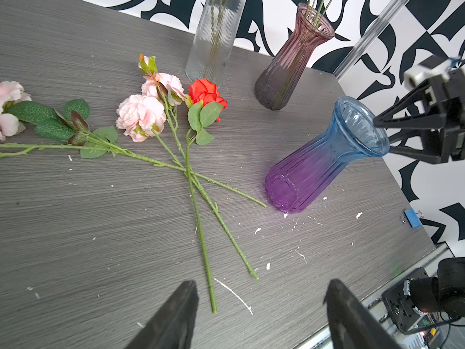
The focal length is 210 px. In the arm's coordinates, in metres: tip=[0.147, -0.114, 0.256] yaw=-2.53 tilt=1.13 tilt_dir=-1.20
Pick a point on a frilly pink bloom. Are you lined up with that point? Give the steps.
Frilly pink bloom: at (141, 119)
Going straight down, the gripper lands at: (174, 318)
Gap right in the picture ≈ -0.111 m
Gap up in the picture ≈ 0.255 m
Picture right, in the arm's axes = (cos(yaw), sin(yaw)) = (cos(-2.53), sin(-2.53)) = (-0.819, -0.574)
Picture up, in the arm's axes = (-sin(yaw), cos(yaw)) = (0.574, -0.819)
Move = gap right × picture right + gap up × picture up = -0.111 × (-0.819, -0.574) + 0.255 × (0.574, -0.819) = (0.237, -0.145) m
New position = tip + move = (0.147, -0.114) + (0.237, -0.145) = (0.384, -0.259) m
Length of the move = √(0.237² + (-0.145)²) = 0.278 m
Lined up (within 0.02 m)? 0.278 ≥ 0.02, so no
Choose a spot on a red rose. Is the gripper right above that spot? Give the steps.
Red rose: at (202, 89)
Going straight down, the gripper lands at: (174, 318)
Gap right in the picture ≈ -0.029 m, after correcting for the viewing angle (in raw pixels, the point is right of the landing spot)
Gap up in the picture ≈ 0.355 m
Picture right, in the arm's axes = (cos(yaw), sin(yaw)) = (cos(-2.53), sin(-2.53)) = (-0.819, -0.574)
Picture up, in the arm's axes = (-sin(yaw), cos(yaw)) = (0.574, -0.819)
Move = gap right × picture right + gap up × picture up = -0.029 × (-0.819, -0.574) + 0.355 × (0.574, -0.819) = (0.228, -0.274) m
New position = tip + move = (0.147, -0.114) + (0.228, -0.274) = (0.375, -0.388) m
Length of the move = √(0.228² + (-0.274)²) = 0.356 m
Lined up (within 0.02 m)? 0.356 ≥ 0.02, so no
